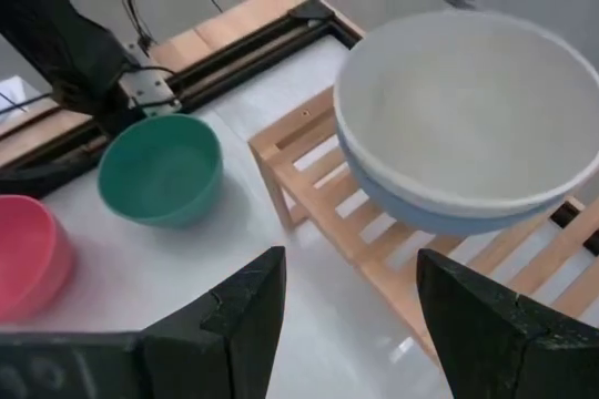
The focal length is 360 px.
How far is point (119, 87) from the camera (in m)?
0.482
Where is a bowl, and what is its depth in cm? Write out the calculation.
Pixel: (16, 245)
Edge pixels: (17, 195), (17, 320)
Span in the image = 320 - 195 = 125 px
Actual span ≈ 15.4 cm
Distance = focal length · actual span / span in the image = 360 · 15.4 / 125 = 44.4 cm
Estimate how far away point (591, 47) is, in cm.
153.5
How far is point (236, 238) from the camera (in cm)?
45.6
